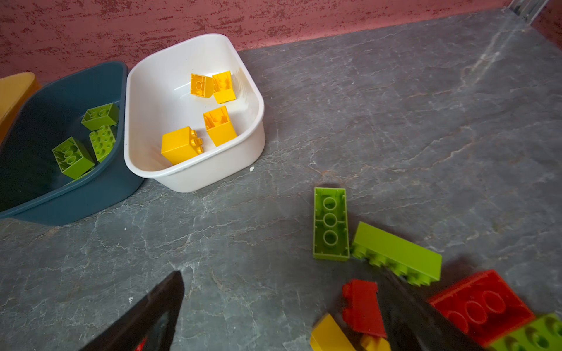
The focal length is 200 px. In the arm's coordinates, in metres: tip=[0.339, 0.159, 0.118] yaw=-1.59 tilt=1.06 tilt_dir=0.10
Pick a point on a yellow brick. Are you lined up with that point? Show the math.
Yellow brick: at (329, 334)
Going straight down, the gripper lands at: (298, 295)
Offset right in the image ≈ 0.024 m
Offset up in the image ≈ -0.024 m
Image right, in the arm's axes = (cos(yaw), sin(yaw)) = (cos(-1.59), sin(-1.59)) = (-0.019, -1.000)
Image up, in the arm's axes = (-sin(yaw), cos(yaw)) = (1.000, -0.019)
Move = offset right * image right + offset up * image up = 0.024 * (-0.019, -1.000) + (-0.024) * (1.000, -0.019) = (-0.024, -0.024) m
Goal = tip + move = (0.339, 0.159) + (-0.024, -0.024) = (0.315, 0.135) m
Length of the move = sqrt((-0.024)^2 + (-0.024)^2) = 0.034 m
Lined up (within 0.02 m)? 0.034 >= 0.02, so no
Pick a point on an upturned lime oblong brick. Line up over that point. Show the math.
Upturned lime oblong brick: at (330, 224)
Going straight down, the gripper lands at: (298, 295)
Offset right in the image ≈ 0.037 m
Offset up in the image ≈ 0.056 m
Image right, in the arm's axes = (cos(yaw), sin(yaw)) = (cos(-1.59), sin(-1.59)) = (-0.019, -1.000)
Image up, in the arm's axes = (-sin(yaw), cos(yaw)) = (1.000, -0.019)
Move = offset right * image right + offset up * image up = 0.037 * (-0.019, -1.000) + 0.056 * (1.000, -0.019) = (0.055, -0.038) m
Goal = tip + move = (0.339, 0.159) + (0.055, -0.038) = (0.394, 0.121) m
Length of the move = sqrt(0.055^2 + (-0.038)^2) = 0.067 m
Lined up already (within 0.02 m)? 0.067 >= 0.02, so no
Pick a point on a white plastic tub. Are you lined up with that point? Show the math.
White plastic tub: at (197, 179)
Going straight down, the gripper lands at: (298, 295)
Offset right in the image ≈ -0.106 m
Offset up in the image ≈ 0.108 m
Image right, in the arm's axes = (cos(yaw), sin(yaw)) = (cos(-1.59), sin(-1.59)) = (-0.019, -1.000)
Image up, in the arm's axes = (-sin(yaw), cos(yaw)) = (1.000, -0.019)
Move = offset right * image right + offset up * image up = -0.106 * (-0.019, -1.000) + 0.108 * (1.000, -0.019) = (0.110, 0.104) m
Goal = tip + move = (0.339, 0.159) + (0.110, 0.104) = (0.449, 0.263) m
Length of the move = sqrt(0.110^2 + 0.104^2) = 0.151 m
Lined up (within 0.02 m)? 0.151 >= 0.02, so no
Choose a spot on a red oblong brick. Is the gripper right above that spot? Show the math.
Red oblong brick: at (483, 306)
Going straight down, the gripper lands at: (298, 295)
Offset right in the image ≈ 0.137 m
Offset up in the image ≈ -0.009 m
Image right, in the arm's axes = (cos(yaw), sin(yaw)) = (cos(-1.59), sin(-1.59)) = (-0.019, -1.000)
Image up, in the arm's axes = (-sin(yaw), cos(yaw)) = (1.000, -0.019)
Move = offset right * image right + offset up * image up = 0.137 * (-0.019, -1.000) + (-0.009) * (1.000, -0.019) = (-0.012, -0.137) m
Goal = tip + move = (0.339, 0.159) + (-0.012, -0.137) = (0.327, 0.022) m
Length of the move = sqrt((-0.012)^2 + (-0.137)^2) = 0.138 m
Lined up (within 0.02 m)? 0.138 >= 0.02, so no
